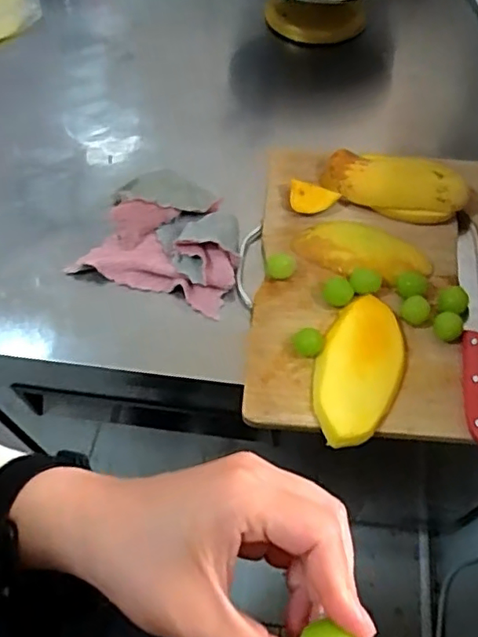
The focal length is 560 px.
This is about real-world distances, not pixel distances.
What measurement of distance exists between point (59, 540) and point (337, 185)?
0.483 m

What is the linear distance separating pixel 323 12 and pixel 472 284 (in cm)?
50.0

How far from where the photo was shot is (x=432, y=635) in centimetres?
113.4

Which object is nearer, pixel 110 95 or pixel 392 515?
pixel 110 95

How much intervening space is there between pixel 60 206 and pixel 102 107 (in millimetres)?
175

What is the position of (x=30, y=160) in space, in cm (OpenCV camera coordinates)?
(-26.5, -20.5, 72.3)

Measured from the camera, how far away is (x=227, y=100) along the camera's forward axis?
891mm

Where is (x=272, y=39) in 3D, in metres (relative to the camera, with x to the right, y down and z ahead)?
(0.054, -0.450, 0.845)

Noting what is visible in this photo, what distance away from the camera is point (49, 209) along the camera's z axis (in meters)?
0.693

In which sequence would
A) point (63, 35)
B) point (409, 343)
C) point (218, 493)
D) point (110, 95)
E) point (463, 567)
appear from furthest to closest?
point (463, 567), point (63, 35), point (110, 95), point (409, 343), point (218, 493)

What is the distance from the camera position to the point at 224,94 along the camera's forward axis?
89.0 cm

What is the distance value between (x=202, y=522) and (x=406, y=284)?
389 mm

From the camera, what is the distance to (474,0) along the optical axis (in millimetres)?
880

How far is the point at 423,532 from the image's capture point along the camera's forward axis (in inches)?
46.52

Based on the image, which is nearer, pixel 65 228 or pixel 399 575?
pixel 65 228

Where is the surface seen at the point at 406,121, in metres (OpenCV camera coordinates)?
(0.266, -0.314, 0.834)

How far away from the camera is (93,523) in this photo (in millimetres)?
267

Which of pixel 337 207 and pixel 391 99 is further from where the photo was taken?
pixel 391 99

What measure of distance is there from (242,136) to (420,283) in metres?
0.459

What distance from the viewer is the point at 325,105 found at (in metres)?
0.867

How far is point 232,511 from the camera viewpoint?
9.56 inches

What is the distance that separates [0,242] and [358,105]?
563mm

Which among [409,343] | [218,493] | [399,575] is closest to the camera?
[218,493]
